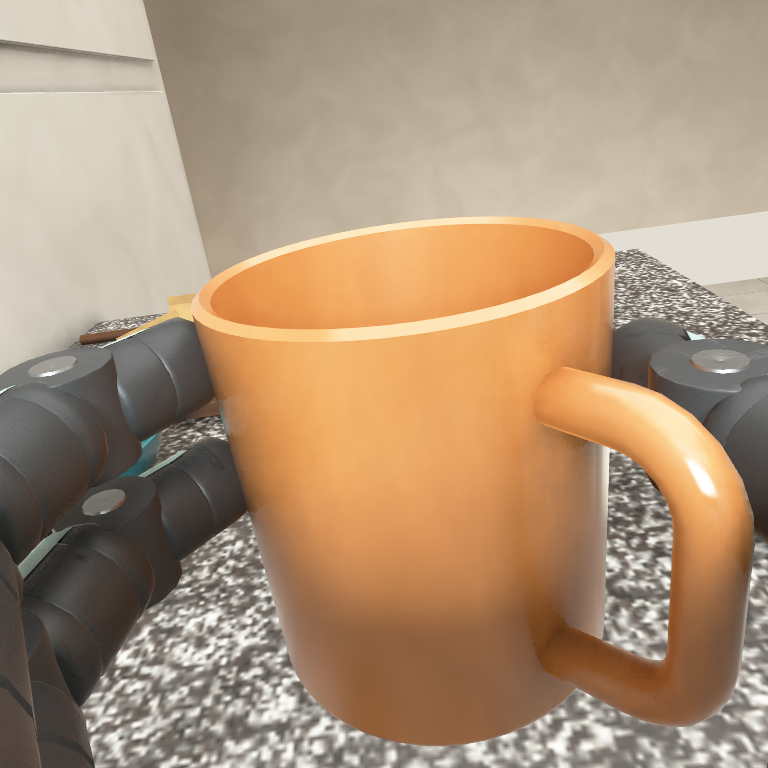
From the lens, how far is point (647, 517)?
1.780 feet

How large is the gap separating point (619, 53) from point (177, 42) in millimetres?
3113

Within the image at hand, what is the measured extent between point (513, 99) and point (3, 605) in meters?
5.291

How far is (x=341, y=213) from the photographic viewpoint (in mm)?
5140

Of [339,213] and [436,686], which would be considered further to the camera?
[339,213]

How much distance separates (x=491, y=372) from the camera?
0.110 meters

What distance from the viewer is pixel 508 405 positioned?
11.3 centimetres

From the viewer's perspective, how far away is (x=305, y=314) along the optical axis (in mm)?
182

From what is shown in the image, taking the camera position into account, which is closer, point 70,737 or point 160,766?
point 70,737

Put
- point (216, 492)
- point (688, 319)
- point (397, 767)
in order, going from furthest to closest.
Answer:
point (688, 319) → point (397, 767) → point (216, 492)

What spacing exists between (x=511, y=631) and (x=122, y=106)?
1.750m

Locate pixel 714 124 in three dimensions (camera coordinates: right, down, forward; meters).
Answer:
(2.447, -1.922, 4.930)

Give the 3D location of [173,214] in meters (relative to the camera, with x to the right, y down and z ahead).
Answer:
(-0.591, -0.476, 1.869)

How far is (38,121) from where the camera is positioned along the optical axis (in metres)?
1.185

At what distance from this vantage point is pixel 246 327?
116 mm

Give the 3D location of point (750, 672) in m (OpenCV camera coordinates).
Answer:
(0.219, 0.173, 0.398)

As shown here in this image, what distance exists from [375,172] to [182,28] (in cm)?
164.1

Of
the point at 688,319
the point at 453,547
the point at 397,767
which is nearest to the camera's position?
the point at 453,547

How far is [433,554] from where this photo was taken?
0.404ft

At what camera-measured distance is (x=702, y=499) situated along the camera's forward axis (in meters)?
0.094

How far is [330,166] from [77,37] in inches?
146.67

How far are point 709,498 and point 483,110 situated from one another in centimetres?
521.9

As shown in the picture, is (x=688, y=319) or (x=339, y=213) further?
(x=339, y=213)
